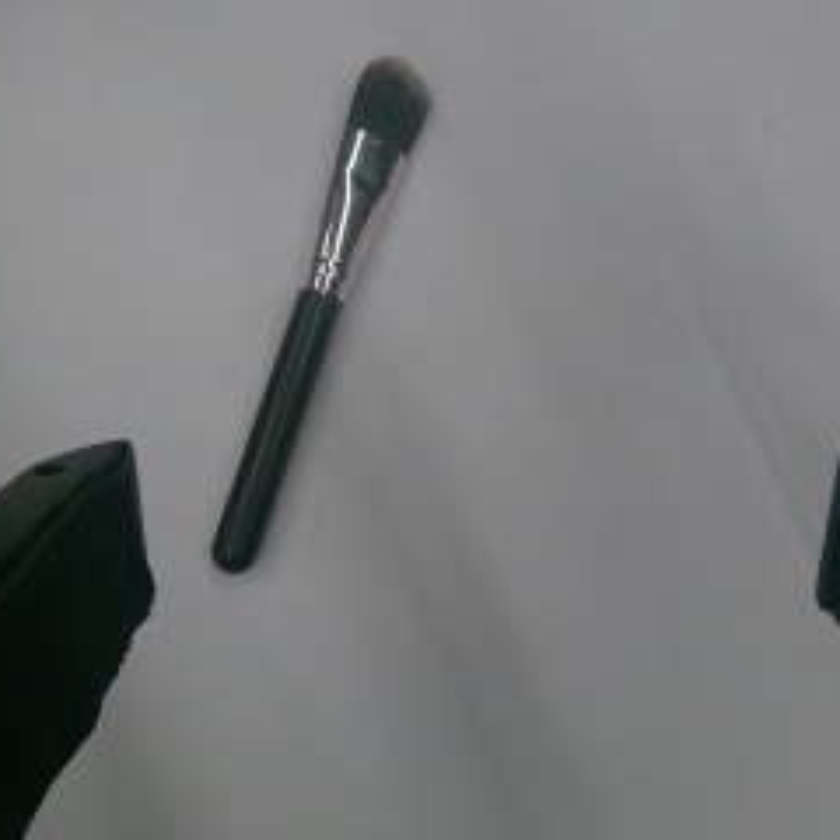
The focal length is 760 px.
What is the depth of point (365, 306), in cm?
20.8
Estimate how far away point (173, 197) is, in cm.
20.9
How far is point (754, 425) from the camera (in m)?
0.21
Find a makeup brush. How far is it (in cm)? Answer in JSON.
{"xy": [390, 103], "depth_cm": 20.4}
